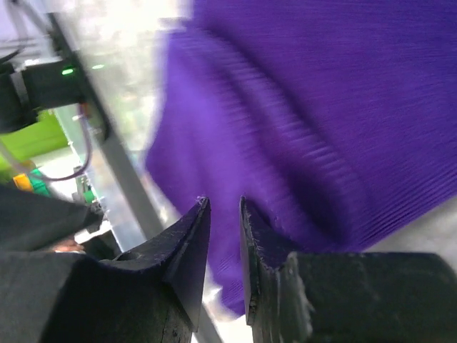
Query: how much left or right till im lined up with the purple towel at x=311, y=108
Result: Right by 3.6 cm.
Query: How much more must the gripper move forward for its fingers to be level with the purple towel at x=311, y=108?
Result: 0.9 cm.
